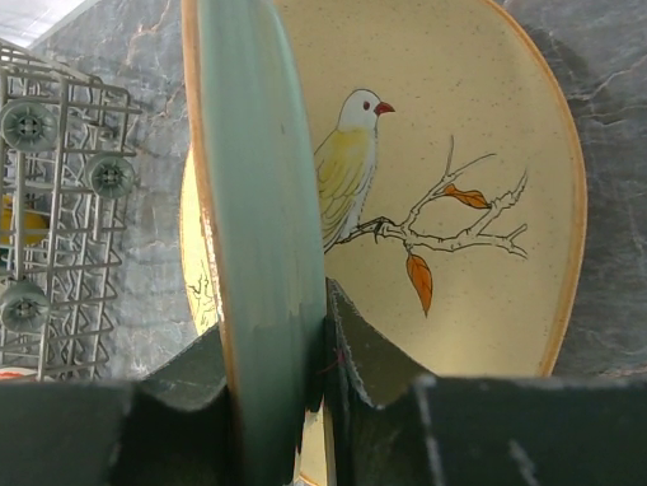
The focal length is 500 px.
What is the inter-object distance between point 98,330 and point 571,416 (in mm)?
451

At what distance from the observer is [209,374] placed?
0.259ft

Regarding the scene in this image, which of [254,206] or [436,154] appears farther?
[436,154]

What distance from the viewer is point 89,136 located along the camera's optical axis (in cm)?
42.0

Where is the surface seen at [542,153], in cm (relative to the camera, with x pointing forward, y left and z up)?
(13.4, -5.8, 2.4)

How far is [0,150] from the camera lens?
290 millimetres

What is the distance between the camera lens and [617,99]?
142 mm

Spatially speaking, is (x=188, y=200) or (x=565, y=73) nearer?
(x=565, y=73)

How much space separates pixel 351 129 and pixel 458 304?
0.08 metres

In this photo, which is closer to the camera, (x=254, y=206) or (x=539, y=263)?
(x=254, y=206)

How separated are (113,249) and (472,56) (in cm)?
34.5

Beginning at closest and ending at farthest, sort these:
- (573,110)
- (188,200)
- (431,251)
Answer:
(573,110) < (431,251) < (188,200)

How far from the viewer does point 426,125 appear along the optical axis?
0.17m

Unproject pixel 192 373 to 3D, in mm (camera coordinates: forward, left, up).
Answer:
(79, 21, -21)

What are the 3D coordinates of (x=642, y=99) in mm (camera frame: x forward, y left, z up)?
(138, -88, 39)

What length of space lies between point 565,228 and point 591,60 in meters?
0.06

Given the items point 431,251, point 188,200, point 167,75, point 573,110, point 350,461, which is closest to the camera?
point 350,461

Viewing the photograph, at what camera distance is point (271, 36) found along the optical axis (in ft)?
0.33

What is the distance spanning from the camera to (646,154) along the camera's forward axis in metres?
0.14

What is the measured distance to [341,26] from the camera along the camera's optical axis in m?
0.18

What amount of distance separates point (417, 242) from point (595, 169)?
0.06 meters

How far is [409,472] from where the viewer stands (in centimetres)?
4.7

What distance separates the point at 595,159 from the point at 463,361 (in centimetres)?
7.3
